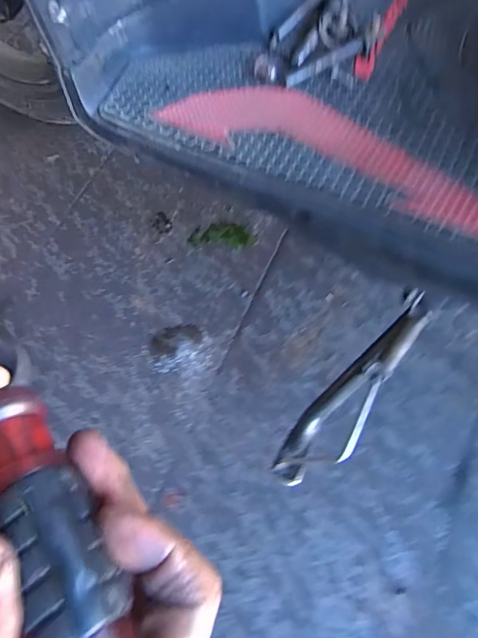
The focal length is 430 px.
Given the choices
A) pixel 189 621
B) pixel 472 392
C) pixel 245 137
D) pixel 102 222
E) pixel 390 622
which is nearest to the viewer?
pixel 189 621

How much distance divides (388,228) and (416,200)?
0.024 meters

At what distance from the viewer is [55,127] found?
2.178 ft

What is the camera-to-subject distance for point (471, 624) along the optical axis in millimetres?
426

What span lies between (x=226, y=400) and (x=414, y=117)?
1.142 ft

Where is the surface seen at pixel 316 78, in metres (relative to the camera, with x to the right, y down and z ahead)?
(0.058, -0.180, 0.320)

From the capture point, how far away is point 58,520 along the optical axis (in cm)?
13.5

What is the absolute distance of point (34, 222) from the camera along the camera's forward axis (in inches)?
23.89

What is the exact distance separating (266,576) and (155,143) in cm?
42.6

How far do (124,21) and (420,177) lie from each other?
26.2 cm

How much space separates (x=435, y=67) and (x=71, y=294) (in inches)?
18.50

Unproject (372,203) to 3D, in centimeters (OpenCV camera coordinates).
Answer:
(8.3, -7.1, 26.4)

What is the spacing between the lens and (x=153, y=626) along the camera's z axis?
137 millimetres

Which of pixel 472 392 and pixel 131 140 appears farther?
pixel 472 392

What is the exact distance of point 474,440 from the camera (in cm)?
49.2

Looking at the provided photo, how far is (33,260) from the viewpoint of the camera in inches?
22.96

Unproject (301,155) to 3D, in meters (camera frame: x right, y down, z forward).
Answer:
(0.042, -0.111, 0.289)

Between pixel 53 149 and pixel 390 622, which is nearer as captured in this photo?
pixel 390 622

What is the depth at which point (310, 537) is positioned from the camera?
45.3cm

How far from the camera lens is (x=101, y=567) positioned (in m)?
0.135

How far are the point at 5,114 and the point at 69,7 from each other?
0.479 m

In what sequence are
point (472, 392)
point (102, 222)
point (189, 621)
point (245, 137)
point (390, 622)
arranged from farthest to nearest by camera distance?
point (102, 222)
point (472, 392)
point (390, 622)
point (245, 137)
point (189, 621)

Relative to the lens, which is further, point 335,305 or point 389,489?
point 335,305
